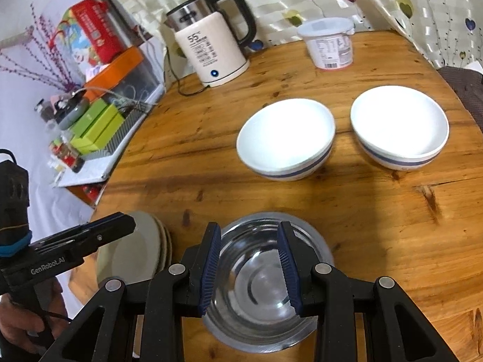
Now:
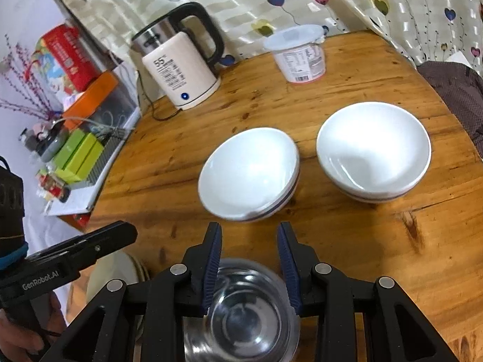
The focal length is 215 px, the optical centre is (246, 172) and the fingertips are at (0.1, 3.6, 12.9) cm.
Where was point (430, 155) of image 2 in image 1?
[446, 137]
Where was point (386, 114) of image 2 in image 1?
[410, 97]
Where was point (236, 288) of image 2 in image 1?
[266, 247]
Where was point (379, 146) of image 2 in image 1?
[403, 125]
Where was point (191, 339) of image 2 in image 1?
[214, 299]
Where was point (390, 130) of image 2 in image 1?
[414, 111]
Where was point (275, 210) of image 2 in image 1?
[308, 173]
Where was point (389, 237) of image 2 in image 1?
[411, 206]
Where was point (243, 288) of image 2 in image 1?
[272, 248]
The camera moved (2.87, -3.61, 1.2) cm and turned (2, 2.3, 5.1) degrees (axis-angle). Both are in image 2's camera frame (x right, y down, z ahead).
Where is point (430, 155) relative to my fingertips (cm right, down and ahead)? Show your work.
Same point in image 1: (446, 137)
Lens distortion: too large to triangulate
Depth by eye ≈ 13.0 cm
Right of the camera ≈ 15.3 cm
Down from the camera ≈ -1.4 cm
Offset = (right, down, depth) − fingertips = (15.3, -1.4, 13.0) − (0.1, 3.6, 12.9) = (15.2, -5.0, 0.1) cm
Would closing now pinch that exact spot? no
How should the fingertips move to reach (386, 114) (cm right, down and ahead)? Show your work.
Same point in image 1: (410, 97)
Lens distortion: too large to triangulate
Depth by eye ≈ 18.3 cm
Right of the camera ≈ 14.5 cm
Down from the camera ≈ -5.9 cm
Offset = (right, down, depth) − fingertips = (14.5, -5.9, 18.3) − (0.1, 3.6, 12.9) = (14.4, -9.5, 5.4) cm
Would closing now pinch that exact spot? no
